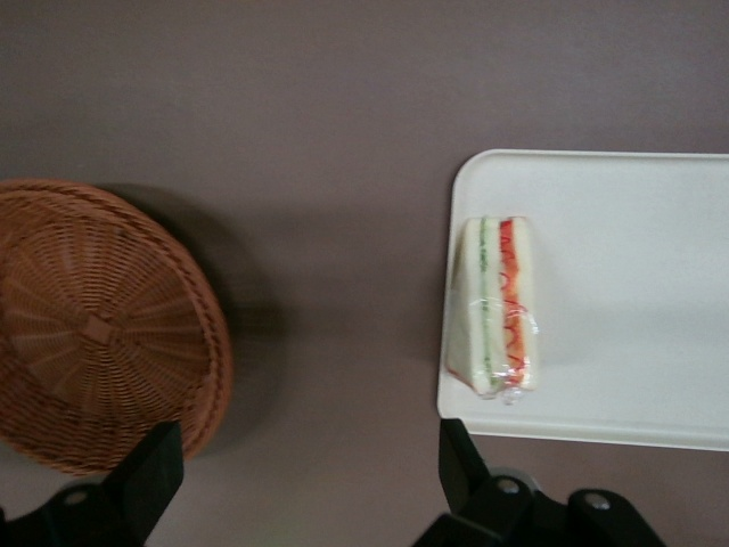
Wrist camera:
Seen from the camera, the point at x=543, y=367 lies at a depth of 410 mm.
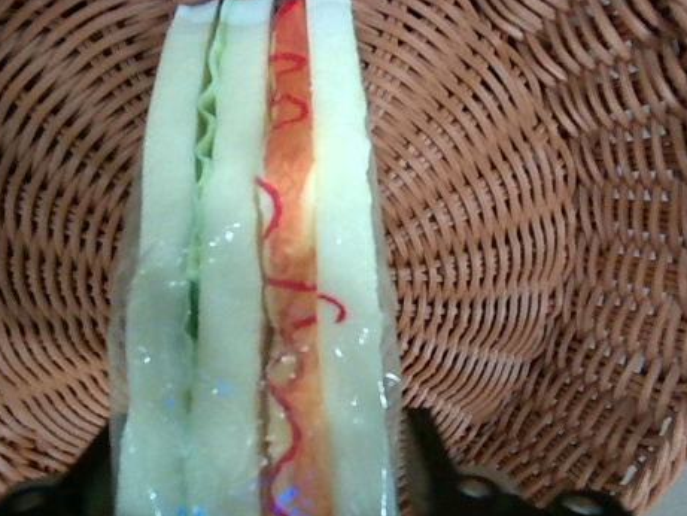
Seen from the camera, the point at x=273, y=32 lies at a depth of 142 mm.
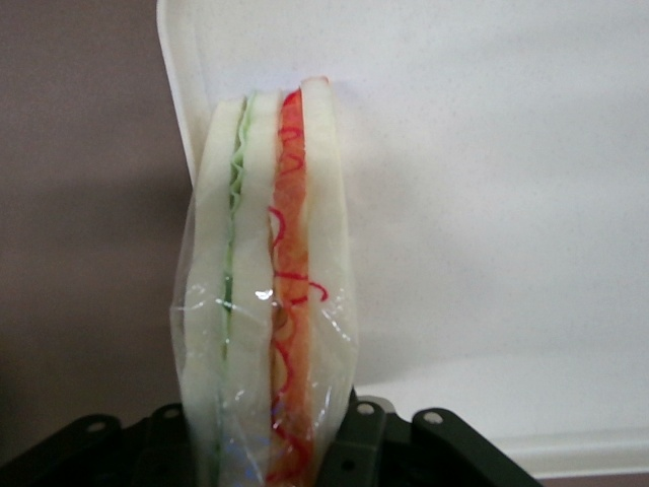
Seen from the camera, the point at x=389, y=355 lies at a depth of 202 mm.
